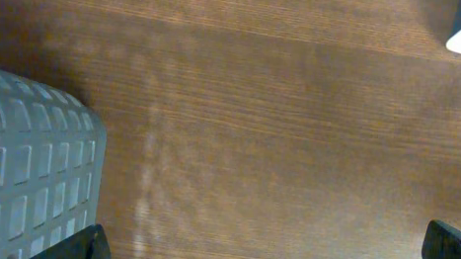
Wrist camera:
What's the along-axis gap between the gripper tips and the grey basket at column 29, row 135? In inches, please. about 4.5 in
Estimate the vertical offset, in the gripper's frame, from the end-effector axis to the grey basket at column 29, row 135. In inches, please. down 1.0 in
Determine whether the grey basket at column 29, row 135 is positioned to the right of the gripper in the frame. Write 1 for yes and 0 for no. 0
